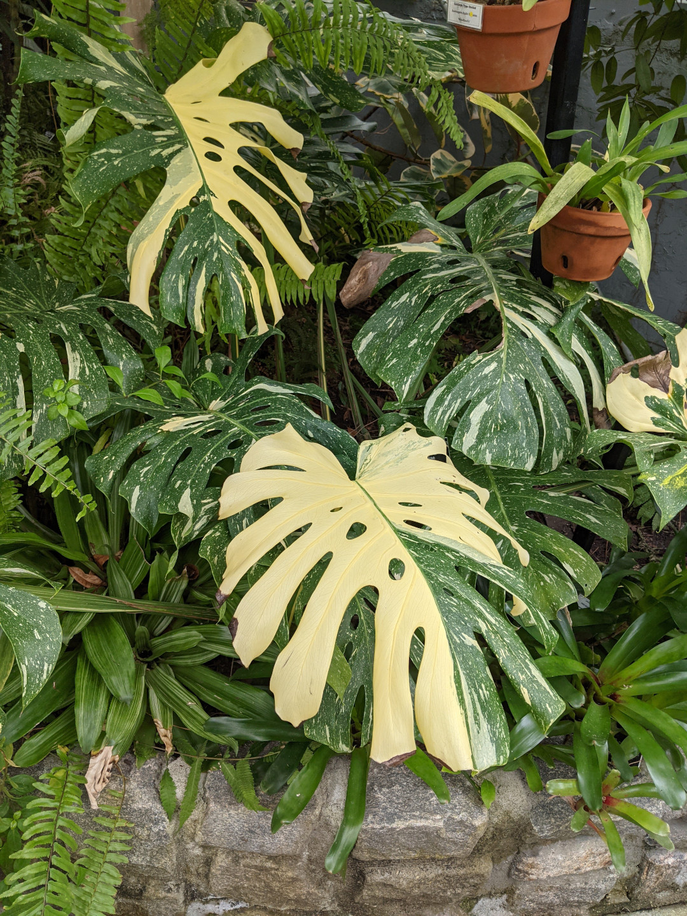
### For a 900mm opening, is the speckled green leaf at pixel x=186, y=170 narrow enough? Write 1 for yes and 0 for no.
1

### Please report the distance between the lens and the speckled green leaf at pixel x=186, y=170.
1095mm

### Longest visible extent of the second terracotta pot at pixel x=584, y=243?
152mm

